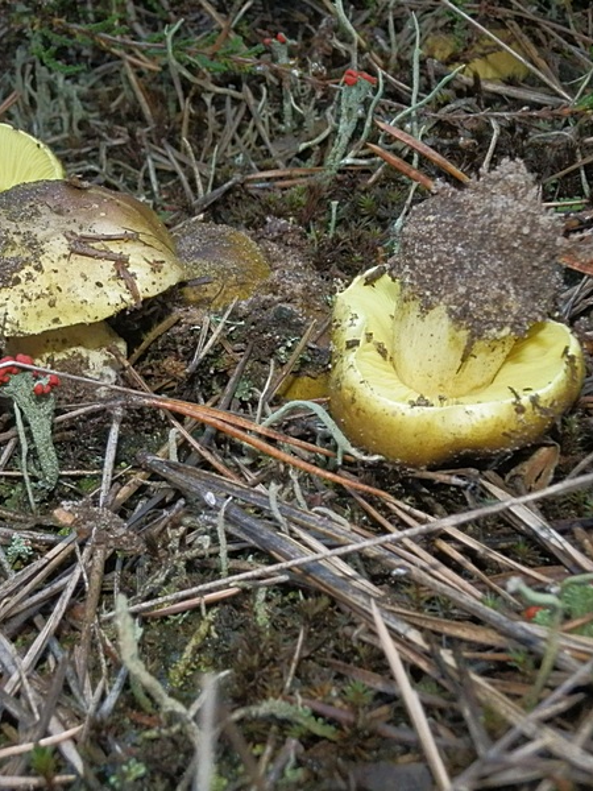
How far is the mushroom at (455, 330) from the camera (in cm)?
25.7
